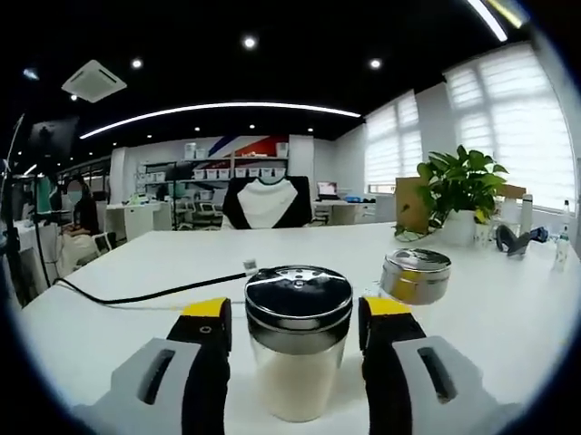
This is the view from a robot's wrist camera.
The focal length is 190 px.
**Question:** distance from camera to point (331, 335)? No need to be exact.
**Answer:** about 3 inches

**Question:** Find the depth of point (413, 301). No need to be exact.
**Answer:** about 4 inches

**Question:** How far is point (343, 243) from point (444, 285)? No need to be exact.
**Answer:** about 21 inches

**Question:** Check whether point (444, 285) lies at a greater depth than point (343, 243).
**Answer:** no

**Question:** Which one is more in the foreground, point (360, 184) or point (264, 188)?
**Answer:** point (264, 188)

**Question:** What's the distance to point (369, 287) from the camera position? No need to be exact.
**Answer:** about 12 inches

**Question:** Say how far point (369, 287) is from point (264, 188). No need to be exact.
**Answer:** about 31 inches

